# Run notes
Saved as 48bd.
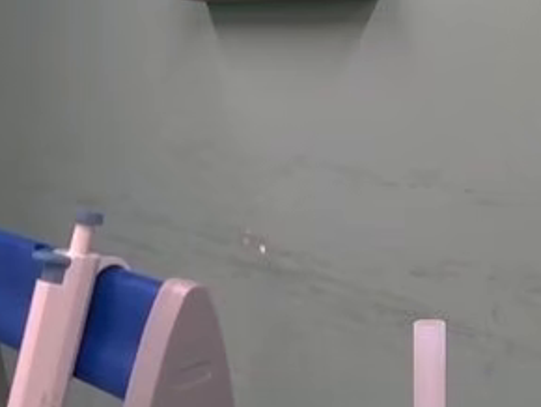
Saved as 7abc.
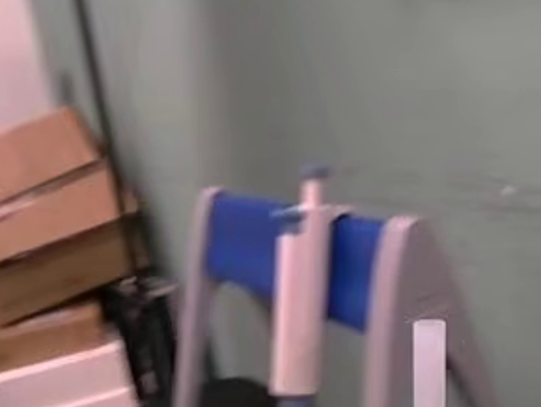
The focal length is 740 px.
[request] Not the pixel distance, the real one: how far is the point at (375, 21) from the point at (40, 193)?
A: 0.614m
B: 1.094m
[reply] B
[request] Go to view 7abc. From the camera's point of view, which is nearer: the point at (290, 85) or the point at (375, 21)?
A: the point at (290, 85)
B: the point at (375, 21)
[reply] B
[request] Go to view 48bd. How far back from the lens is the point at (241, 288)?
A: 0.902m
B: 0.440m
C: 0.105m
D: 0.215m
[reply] A
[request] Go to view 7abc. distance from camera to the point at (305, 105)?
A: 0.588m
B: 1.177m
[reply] B
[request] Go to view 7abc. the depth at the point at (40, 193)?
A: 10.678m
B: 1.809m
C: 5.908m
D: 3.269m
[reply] B
